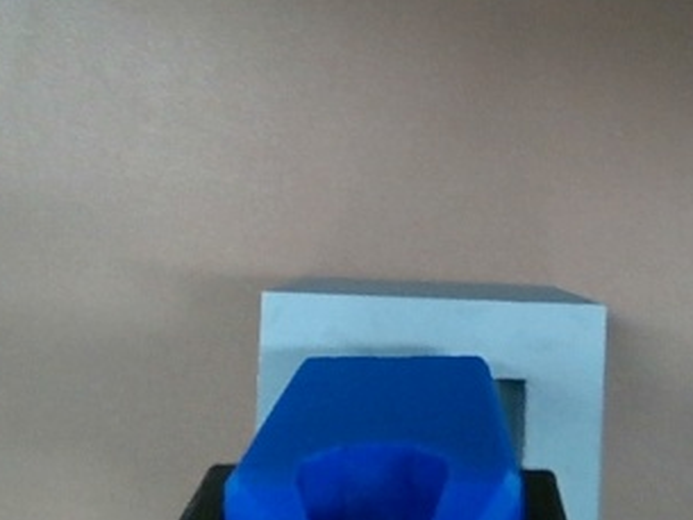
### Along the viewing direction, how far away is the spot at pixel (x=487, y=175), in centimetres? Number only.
30.4

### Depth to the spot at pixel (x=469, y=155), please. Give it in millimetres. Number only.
304

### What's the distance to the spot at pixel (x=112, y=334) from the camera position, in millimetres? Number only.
313

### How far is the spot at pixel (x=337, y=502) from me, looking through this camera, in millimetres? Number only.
156

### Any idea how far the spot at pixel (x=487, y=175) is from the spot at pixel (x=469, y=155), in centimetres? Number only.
1.0

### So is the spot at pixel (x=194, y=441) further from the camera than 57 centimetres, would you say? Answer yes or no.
no

